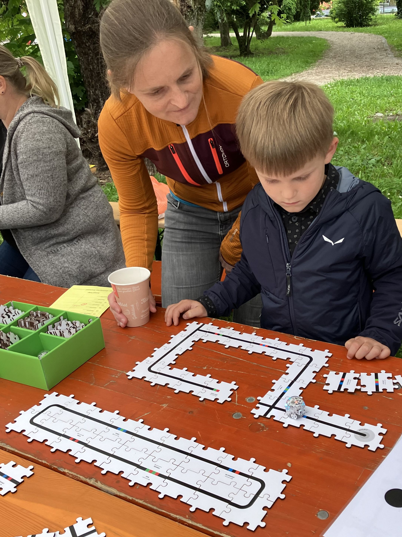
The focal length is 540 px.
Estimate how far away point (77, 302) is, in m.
2.197
